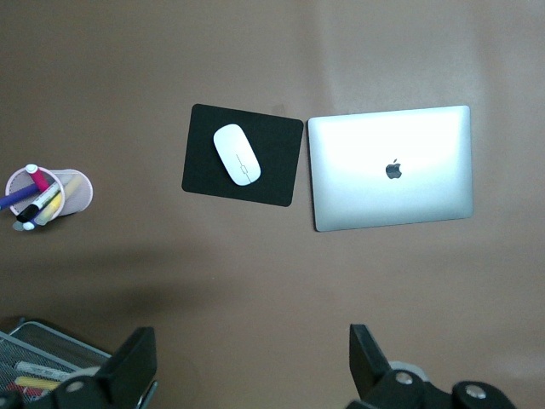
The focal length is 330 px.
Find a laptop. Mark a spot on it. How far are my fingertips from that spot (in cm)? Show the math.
Where the fingertips would meet: at (254, 333), depth ≈ 16.4 cm
Laptop: at (387, 168), depth ≈ 61.1 cm
Ahead = object depth - fingertip depth = 61.1 - 16.4 = 44.7 cm
Right of the fingertips ≈ 21.8 cm
Down from the fingertips ≈ -13.6 cm
Total distance = √(ahead² + right² + down²) = √(44.7² + 21.8² + (-13.6)²) = 51.6 cm
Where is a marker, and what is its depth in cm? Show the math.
Pixel: (32, 169)
Opposite edges: (28, 163), (46, 189)
Size in pixels = √((46 - 28)² + (189 - 163)²) = 32 px
Actual size ≈ 5.2 cm
Distance from the camera = focal length × actual size / size in pixels = 330 × 5.2 / 32 = 53.6 cm
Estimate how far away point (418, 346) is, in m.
0.655
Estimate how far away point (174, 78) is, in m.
0.593
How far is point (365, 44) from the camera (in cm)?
59.5
